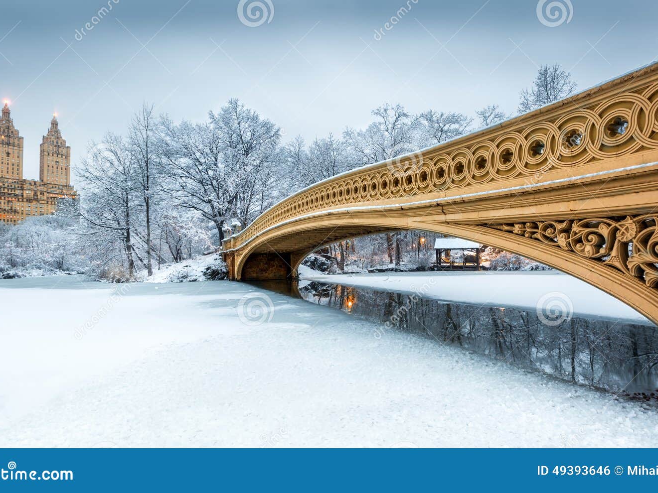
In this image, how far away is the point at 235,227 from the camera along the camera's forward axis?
19.6m

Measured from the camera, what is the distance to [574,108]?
11.1 ft

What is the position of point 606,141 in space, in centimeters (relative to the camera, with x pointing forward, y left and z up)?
(310, -252, 96)

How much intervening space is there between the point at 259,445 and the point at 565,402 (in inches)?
109

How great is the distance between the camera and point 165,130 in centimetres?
2287

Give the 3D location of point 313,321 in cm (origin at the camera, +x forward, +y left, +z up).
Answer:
(695, 32, -154)

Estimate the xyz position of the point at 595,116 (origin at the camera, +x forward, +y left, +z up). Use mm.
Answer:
(3193, -2502, 1218)

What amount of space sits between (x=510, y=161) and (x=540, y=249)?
111cm

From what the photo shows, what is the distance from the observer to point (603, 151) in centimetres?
315

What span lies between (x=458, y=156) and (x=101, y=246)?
22239 mm

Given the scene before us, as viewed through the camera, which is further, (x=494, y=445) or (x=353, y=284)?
(x=353, y=284)

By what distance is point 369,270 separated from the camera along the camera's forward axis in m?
26.0

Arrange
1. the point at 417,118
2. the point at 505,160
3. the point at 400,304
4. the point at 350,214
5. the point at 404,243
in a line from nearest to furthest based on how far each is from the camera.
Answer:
the point at 505,160 → the point at 350,214 → the point at 400,304 → the point at 417,118 → the point at 404,243

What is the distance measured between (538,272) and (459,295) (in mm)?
14633

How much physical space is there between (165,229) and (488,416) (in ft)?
73.4

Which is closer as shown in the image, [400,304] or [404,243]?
[400,304]

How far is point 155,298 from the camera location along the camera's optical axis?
34.4 feet

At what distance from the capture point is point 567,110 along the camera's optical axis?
3.43 m

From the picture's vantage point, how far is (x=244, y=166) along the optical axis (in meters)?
23.2

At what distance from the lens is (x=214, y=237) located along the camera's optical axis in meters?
27.7

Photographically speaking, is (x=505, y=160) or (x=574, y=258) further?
(x=505, y=160)
